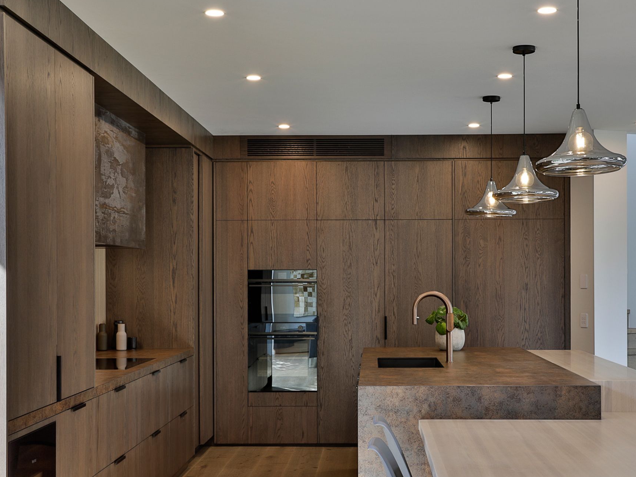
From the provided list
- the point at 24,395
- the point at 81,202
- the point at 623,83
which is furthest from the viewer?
the point at 623,83

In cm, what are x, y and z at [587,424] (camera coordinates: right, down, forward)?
(114, 79, 294)

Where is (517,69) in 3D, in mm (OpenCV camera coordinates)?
(1127, -952, 4017)

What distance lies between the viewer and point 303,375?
6.06 meters

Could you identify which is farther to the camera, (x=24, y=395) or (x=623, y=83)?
(x=623, y=83)

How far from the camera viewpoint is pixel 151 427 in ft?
14.6

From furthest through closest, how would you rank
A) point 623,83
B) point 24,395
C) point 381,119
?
point 381,119, point 623,83, point 24,395

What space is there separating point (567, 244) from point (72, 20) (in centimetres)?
420

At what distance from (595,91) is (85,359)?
3389 mm

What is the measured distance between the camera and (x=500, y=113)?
517 centimetres

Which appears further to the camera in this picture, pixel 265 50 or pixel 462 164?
pixel 462 164

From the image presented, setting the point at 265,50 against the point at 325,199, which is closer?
the point at 265,50

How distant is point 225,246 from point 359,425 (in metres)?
3.09

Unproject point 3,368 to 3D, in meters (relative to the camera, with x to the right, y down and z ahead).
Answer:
(-1.11, 0.46, 2.60)

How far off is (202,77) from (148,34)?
2.58 ft

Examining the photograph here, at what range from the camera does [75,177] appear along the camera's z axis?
10.7 feet

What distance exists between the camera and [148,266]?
5541 millimetres

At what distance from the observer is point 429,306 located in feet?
19.4

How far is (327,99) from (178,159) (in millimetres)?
1396

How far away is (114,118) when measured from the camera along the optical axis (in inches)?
181

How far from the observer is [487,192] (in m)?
4.30

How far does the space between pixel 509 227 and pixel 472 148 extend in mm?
739

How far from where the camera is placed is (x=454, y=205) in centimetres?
600
